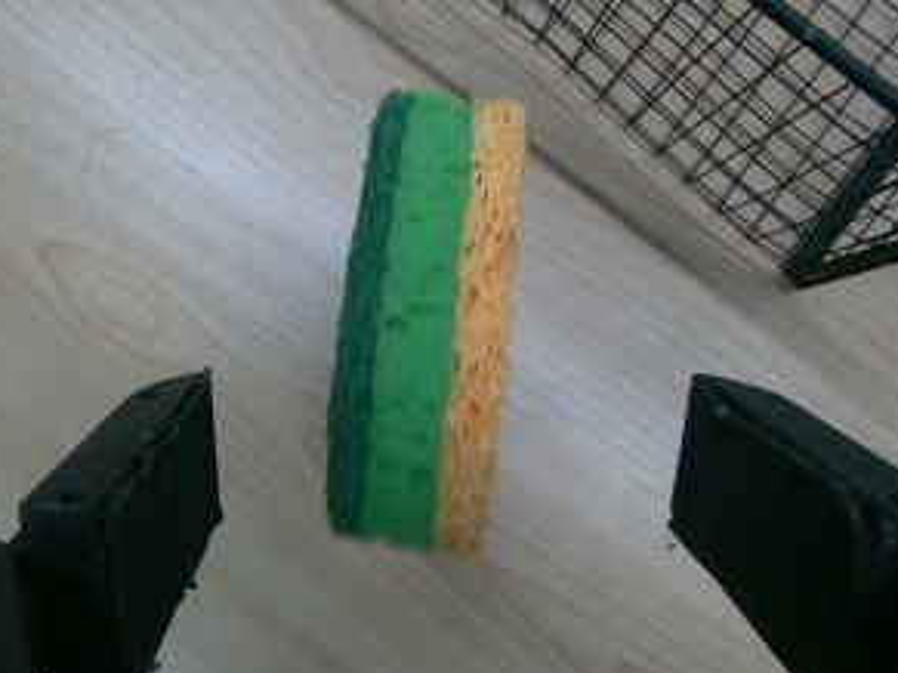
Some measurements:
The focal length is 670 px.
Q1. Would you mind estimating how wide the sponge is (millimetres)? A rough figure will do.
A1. 26

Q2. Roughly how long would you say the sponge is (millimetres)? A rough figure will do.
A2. 76

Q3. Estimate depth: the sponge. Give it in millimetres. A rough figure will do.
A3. 103

